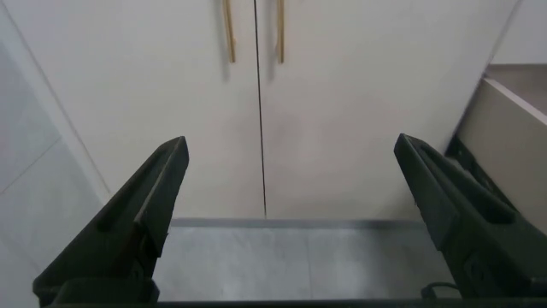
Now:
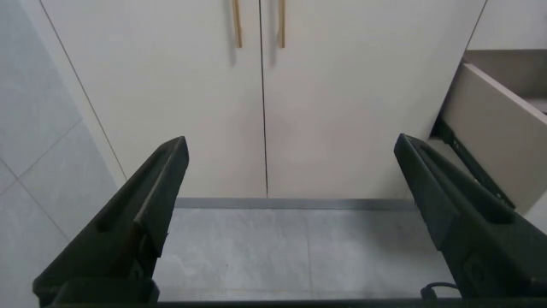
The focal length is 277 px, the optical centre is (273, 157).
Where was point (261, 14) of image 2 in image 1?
[258, 25]
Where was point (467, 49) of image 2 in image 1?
[490, 62]
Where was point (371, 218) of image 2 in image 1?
[376, 238]
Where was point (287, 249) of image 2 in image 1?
[287, 272]
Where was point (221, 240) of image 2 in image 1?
[216, 262]
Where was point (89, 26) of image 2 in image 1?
[62, 38]
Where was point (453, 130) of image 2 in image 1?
[472, 153]
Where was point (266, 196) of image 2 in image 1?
[264, 216]
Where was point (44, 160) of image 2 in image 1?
[13, 188]
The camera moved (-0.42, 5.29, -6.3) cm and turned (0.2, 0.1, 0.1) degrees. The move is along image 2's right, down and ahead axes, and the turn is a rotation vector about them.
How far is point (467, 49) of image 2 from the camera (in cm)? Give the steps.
Match in image 1: (490, 62)
Lens distortion: small
With the camera's turn undone = (490, 62) rotated by (-0.2, -0.1, -0.1) degrees = (489, 63)
Shift in x = 489 - 467 = 22 px
Pixels from centre = 489 - 273 = 216 px
Depth = (focal length * move right - pixels from centre * move ahead) / shift = (277 * (-0.42) - 216 * (-6.3)) / 22 = (-116.34 - (-1360.8)) / 22 = 1244.46 / 22 = 56.6 cm
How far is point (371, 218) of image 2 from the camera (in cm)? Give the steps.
Match in image 1: (376, 238)
Lens distortion: small
With the camera's turn undone = (376, 238) rotated by (-0.2, -0.1, -0.1) degrees = (376, 239)
Shift in y = 239 - 218 = 21 px
Pixels from centre = 239 - 157 = 82 px
Depth = (focal length * move down - pixels from centre * move ahead) / shift = (277 * 5.29 - 82 * (-6.3)) / 21 = (1465.33 - (-516.6)) / 21 = 1981.93 / 21 = 94.4 cm
